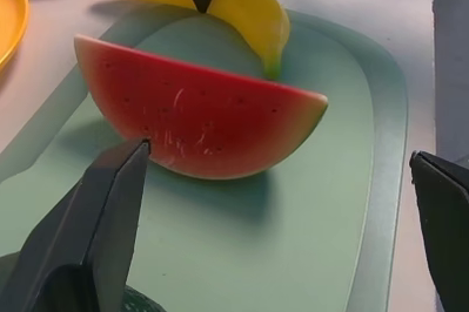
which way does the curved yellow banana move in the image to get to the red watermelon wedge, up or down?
Down
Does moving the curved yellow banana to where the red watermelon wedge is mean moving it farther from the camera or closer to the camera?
Closer
